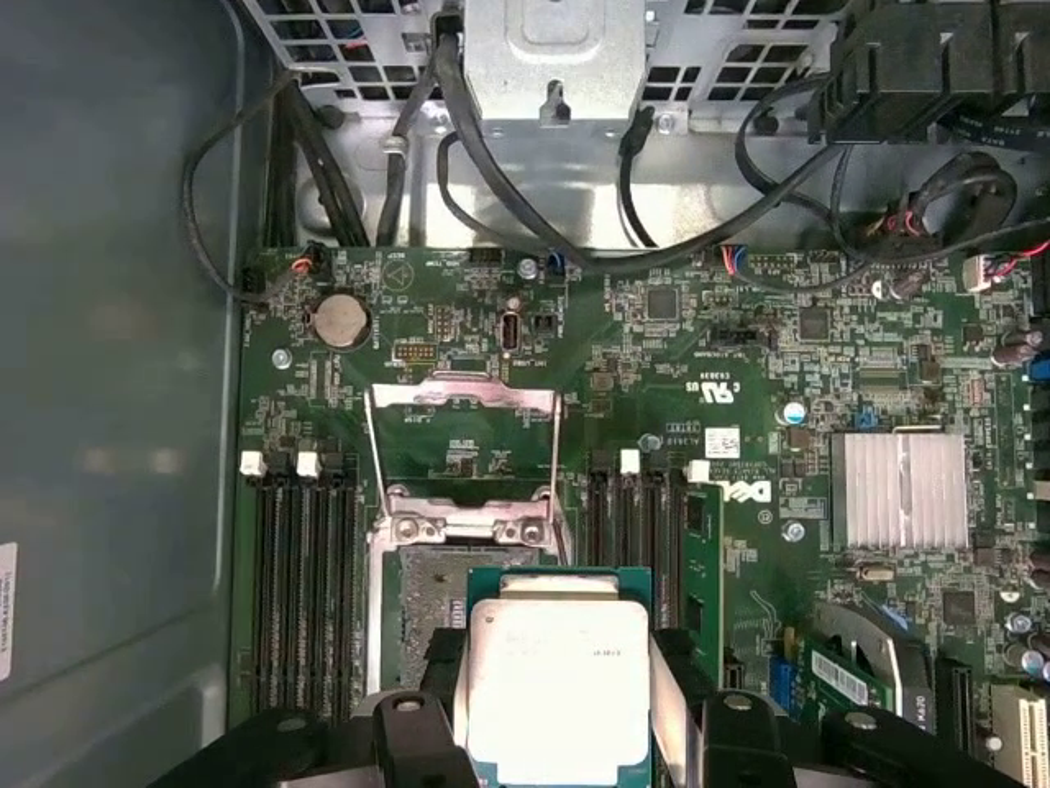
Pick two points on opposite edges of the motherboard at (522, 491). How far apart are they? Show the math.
Physical size ≈ 29.7 cm
Edge pixels: (240, 481), (1035, 511)
Apparent size = √((1035 − 240)² + (511 − 481)²) = 796 px
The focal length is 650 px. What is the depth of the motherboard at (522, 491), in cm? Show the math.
Depth = focal length × physical size ÷ apparent size = 650 × 29.7 ÷ 796 = 24.3 cm
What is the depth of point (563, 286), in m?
0.25
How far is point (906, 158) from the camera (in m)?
0.25
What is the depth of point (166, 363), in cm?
20.5
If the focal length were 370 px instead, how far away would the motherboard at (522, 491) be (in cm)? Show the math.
Depth = focal length × physical size ÷ apparent size = 370 × 29.7 ÷ 796 = 13.8 cm
